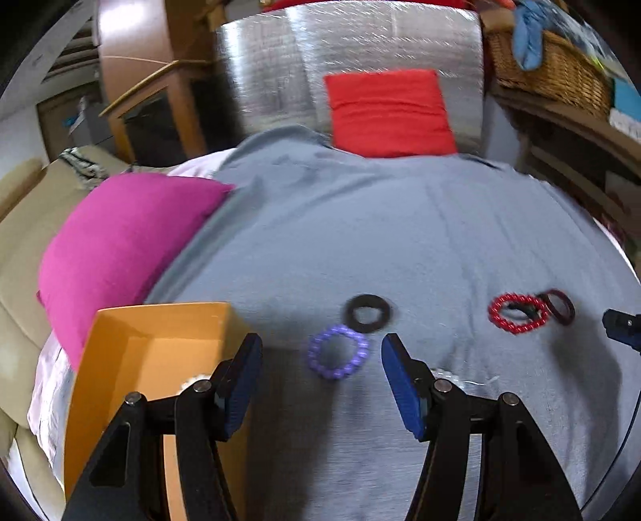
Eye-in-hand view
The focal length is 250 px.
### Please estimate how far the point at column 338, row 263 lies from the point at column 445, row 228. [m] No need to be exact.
0.16

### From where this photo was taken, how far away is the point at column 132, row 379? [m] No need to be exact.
0.20

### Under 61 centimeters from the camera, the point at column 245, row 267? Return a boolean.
true

